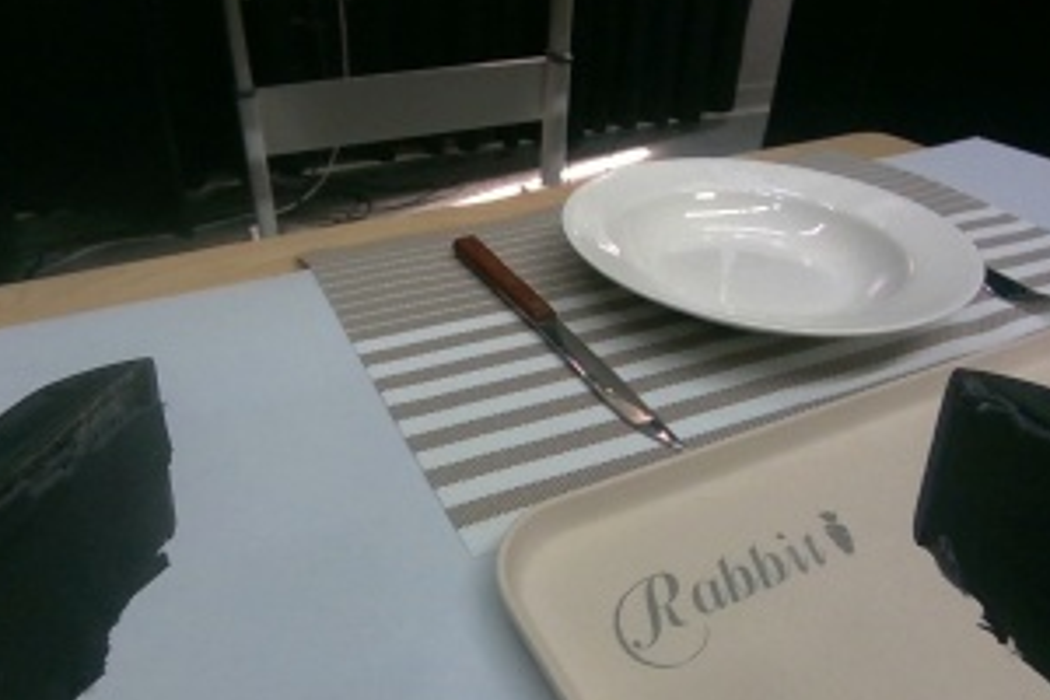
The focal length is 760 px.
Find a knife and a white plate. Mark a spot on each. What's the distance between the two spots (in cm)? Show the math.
Knife: at (481, 260), depth: about 43.2 cm
White plate: at (775, 250), depth: about 44.9 cm
Difference across the image: about 17.4 cm
Depth difference = 44.9 - 43.2 = 1.7 cm
Total distance = sqrt(difference across the image^2 + depth difference^2) = sqrt(17.4^2 + 1.7^2) = 17.5 cm
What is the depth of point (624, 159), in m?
2.380
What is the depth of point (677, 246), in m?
0.447
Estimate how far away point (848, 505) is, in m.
0.282
